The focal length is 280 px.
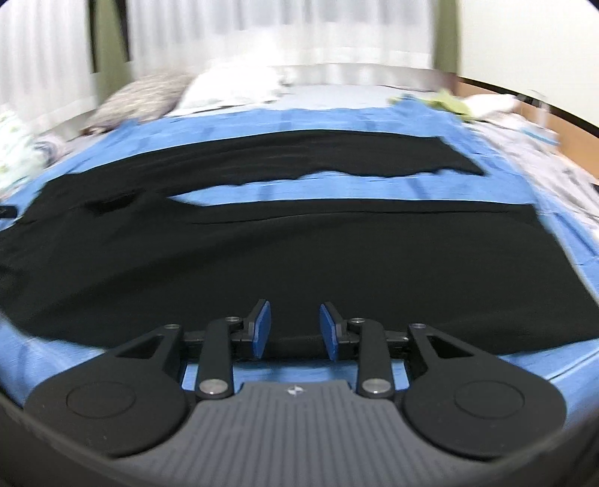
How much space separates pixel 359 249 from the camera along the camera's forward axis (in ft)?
0.850

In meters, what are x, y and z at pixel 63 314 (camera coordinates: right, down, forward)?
(-0.239, 0.080, 0.204)

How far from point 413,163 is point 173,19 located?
1.846 m

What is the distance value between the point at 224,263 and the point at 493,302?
0.813 ft

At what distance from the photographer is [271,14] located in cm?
127.6

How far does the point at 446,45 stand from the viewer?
1.202 meters

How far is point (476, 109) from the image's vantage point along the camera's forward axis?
0.767 m

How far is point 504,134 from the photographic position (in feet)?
2.043

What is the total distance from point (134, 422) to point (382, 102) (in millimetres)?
1188

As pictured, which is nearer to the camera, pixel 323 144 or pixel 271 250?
pixel 271 250

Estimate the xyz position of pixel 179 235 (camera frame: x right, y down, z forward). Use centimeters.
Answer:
(-13.3, -0.1, 30.0)

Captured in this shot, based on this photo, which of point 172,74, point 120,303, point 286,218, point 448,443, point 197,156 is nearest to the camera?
point 448,443

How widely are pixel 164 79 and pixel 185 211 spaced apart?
4.340 feet

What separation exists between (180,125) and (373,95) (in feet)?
2.880

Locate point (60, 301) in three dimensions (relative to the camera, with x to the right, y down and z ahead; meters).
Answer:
(-0.258, 0.071, 0.217)

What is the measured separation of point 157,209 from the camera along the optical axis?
346 mm

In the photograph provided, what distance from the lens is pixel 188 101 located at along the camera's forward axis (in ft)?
3.481

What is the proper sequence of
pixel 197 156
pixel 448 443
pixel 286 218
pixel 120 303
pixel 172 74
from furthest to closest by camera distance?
pixel 172 74 → pixel 197 156 → pixel 286 218 → pixel 120 303 → pixel 448 443

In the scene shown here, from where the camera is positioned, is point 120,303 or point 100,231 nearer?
point 120,303

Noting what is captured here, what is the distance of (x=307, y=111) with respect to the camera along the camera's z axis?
75.4cm

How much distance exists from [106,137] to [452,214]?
1.041m

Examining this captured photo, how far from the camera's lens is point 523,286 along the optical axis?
19.4 cm

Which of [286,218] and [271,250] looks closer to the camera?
[271,250]
